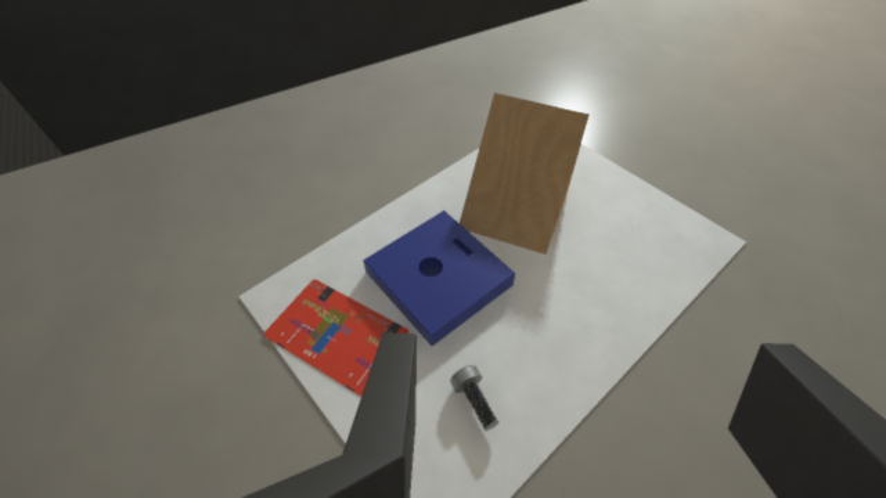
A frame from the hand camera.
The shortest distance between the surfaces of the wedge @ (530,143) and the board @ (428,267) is 5 mm.
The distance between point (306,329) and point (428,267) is 96 mm.
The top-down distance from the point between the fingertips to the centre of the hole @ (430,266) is 162 mm.
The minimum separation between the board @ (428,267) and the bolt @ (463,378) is 29 mm.
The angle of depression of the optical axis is 52 degrees.
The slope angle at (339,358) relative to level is 0 degrees.
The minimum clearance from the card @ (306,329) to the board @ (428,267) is 5 mm.
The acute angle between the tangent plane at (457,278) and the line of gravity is 90 degrees.
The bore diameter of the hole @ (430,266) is 18 mm.
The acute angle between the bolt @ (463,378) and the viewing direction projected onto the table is 26 degrees.
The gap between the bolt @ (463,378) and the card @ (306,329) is 43 mm.
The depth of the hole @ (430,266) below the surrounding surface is 9 mm.
